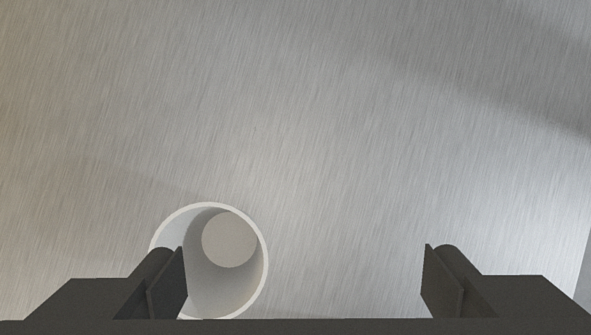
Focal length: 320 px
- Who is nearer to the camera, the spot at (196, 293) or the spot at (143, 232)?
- the spot at (196, 293)
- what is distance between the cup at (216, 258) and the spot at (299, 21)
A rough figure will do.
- 23 cm
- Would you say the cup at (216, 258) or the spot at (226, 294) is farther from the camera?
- the cup at (216, 258)
